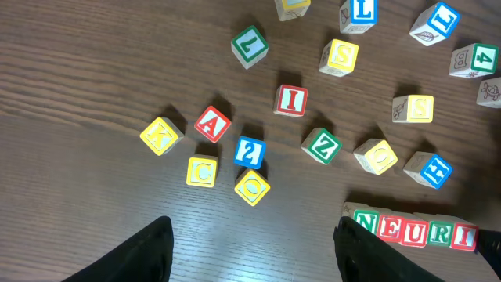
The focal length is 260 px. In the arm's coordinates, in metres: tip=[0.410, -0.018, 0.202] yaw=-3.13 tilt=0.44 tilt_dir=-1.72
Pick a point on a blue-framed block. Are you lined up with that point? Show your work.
Blue-framed block: pixel (246, 161)
Where the gripper would land: (237, 165)
Error right in the picture ≈ 0.008 m
Error up in the picture ≈ 0.008 m
Picture right, in the arm's axes = (cos(yaw), sin(yaw)) = (cos(-3.13), sin(-3.13)) = (-1.000, -0.012)
Picture up, in the arm's axes = (-sin(yaw), cos(yaw)) = (0.012, -1.000)
Move = error right * picture right + error up * picture up = 0.008 * (-1.000, -0.012) + 0.008 * (0.012, -1.000) = (-0.008, -0.008) m
Target = tip + move = (0.410, -0.018) + (-0.008, -0.008) = (0.402, -0.026) m
Length of the move = sqrt((-0.008)^2 + (-0.008)^2) = 0.011 m
Lined up (within 0.02 m)? 0.011 < 0.02, so yes
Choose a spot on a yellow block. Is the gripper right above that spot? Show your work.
Yellow block: pixel (253, 186)
Where the gripper would land: (237, 165)
Error right in the picture ≈ 0.016 m
Error up in the picture ≈ -0.019 m
Picture right, in the arm's axes = (cos(yaw), sin(yaw)) = (cos(-3.13), sin(-3.13)) = (-1.000, -0.012)
Picture up, in the arm's axes = (-sin(yaw), cos(yaw)) = (0.012, -1.000)
Move = error right * picture right + error up * picture up = 0.016 * (-1.000, -0.012) + (-0.019) * (0.012, -1.000) = (-0.016, 0.019) m
Target = tip + move = (0.410, -0.018) + (-0.016, 0.019) = (0.394, 0.001) m
Length of the move = sqrt((-0.016)^2 + 0.019^2) = 0.025 m
Lined up (within 0.02 m)? 0.025 >= 0.02, so no
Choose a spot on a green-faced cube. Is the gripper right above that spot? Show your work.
Green-faced cube: pixel (249, 45)
Where the gripper would land: (237, 165)
Error right in the picture ≈ 0.010 m
Error up in the picture ≈ 0.131 m
Picture right, in the arm's axes = (cos(yaw), sin(yaw)) = (cos(-3.13), sin(-3.13)) = (-1.000, -0.012)
Picture up, in the arm's axes = (-sin(yaw), cos(yaw)) = (0.012, -1.000)
Move = error right * picture right + error up * picture up = 0.010 * (-1.000, -0.012) + 0.131 * (0.012, -1.000) = (-0.008, -0.131) m
Target = tip + move = (0.410, -0.018) + (-0.008, -0.131) = (0.402, -0.149) m
Length of the move = sqrt((-0.008)^2 + (-0.131)^2) = 0.131 m
Lined up (within 0.02 m)? 0.131 >= 0.02, so no
